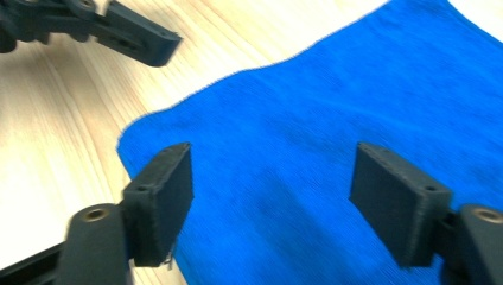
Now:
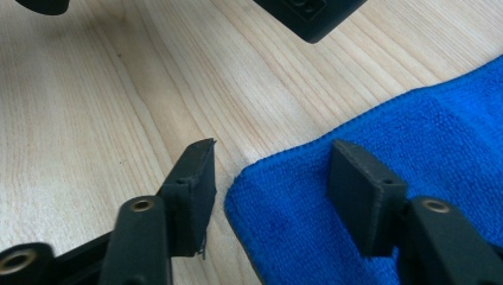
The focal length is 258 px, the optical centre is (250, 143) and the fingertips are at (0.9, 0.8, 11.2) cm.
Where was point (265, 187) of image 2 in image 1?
[142, 136]
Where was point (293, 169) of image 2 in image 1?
[161, 124]
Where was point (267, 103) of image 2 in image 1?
[153, 89]
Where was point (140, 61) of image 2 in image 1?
[71, 71]
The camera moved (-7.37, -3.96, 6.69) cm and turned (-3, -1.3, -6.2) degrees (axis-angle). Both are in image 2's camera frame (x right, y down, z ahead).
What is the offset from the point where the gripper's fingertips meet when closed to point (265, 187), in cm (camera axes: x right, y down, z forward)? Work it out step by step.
Same point in image 1: (142, 136)
Lens distortion: small
Without the rotation = (142, 136) rotated by (3, 1.3, 6.2) degrees = (150, 111)
Parallax in x = 150 − 265 = -115 px
Pixels from centre = 150 − 250 = -100 px
Depth = (focal length × move right − pixels from centre × move ahead) ÷ parallax = (258 × (-7.37) − (-100) × 6.69) ÷ (-115) = (-1901.46 − (-669)) ÷ (-115) = -1232.46 ÷ (-115) = 10.7 cm
Right of the camera = (x − centre x) × depth ÷ focal length = (265 − 250) × 10.7 ÷ 258 = 0.6 cm
Down from the camera = (y − centre y) × depth ÷ focal length = (187 − 143) × 10.7 ÷ 258 = 1.8 cm
Offset = (right, down, depth) − fingertips = (0.6, 1.8, 10.7) − (0.9, 0.8, 11.2) = (-0.3, 1.0, -0.5) cm
Between the fingers? yes
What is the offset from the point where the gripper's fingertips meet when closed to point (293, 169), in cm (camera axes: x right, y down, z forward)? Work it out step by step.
Same point in image 1: (161, 124)
Lens distortion: small
Without the rotation = (161, 124) rotated by (3, 1.3, 6.2) degrees = (170, 101)
Parallax in x = 170 − 293 = -123 px
Pixels from centre = 170 − 250 = -80 px
Depth = (focal length × move right − pixels from centre × move ahead) ÷ parallax = (258 × (-7.37) − (-80) × 6.69) ÷ (-123) = (-1901.46 − (-535.2)) ÷ (-123) = -1366.26 ÷ (-123) = 11.1 cm
Right of the camera = (x − centre x) × depth ÷ focal length = (293 − 250) × 11.1 ÷ 258 = 1.9 cm
Down from the camera = (y − centre y) × depth ÷ focal length = (169 − 143) × 11.1 ÷ 258 = 1.1 cm
Offset = (right, down, depth) − fingertips = (1.9, 1.1, 11.1) − (0.9, 0.8, 11.2) = (1.0, 0.3, -0.1) cm
Between the fingers? yes
